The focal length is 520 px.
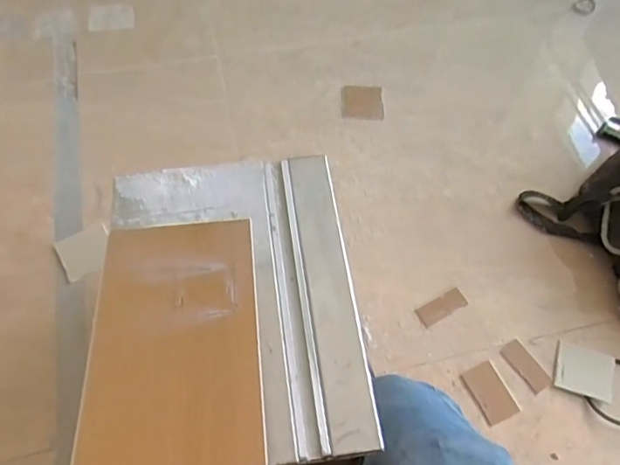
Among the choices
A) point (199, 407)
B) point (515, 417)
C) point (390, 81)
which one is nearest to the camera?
point (199, 407)

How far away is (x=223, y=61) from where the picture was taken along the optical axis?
3.854 feet

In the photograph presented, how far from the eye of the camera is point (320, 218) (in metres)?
0.69

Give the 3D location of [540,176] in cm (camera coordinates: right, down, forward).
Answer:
(45.8, -11.2, 102.9)

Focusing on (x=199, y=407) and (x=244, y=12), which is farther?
(x=244, y=12)

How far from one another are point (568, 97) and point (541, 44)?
18.5 cm

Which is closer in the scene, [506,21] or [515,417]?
[515,417]

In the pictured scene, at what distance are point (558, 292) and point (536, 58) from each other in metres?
0.58

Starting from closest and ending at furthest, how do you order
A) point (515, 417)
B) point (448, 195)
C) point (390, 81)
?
point (515, 417) → point (448, 195) → point (390, 81)

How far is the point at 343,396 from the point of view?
22.81 inches

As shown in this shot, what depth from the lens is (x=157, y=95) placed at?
1.11 meters

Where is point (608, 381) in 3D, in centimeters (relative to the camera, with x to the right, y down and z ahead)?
(49.5, 24.7, 85.7)

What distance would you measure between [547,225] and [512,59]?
0.45 meters

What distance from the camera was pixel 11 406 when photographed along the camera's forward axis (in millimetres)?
835

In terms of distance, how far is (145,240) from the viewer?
2.139 feet

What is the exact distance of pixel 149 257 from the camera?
634mm

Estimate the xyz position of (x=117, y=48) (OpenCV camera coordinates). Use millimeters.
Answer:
(-444, -424, 1192)

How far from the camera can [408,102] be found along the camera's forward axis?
3.750 feet

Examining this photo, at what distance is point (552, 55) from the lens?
48.09 inches

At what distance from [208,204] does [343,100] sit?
0.55m

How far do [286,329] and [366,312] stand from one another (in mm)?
324

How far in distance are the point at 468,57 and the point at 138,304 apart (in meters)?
0.99
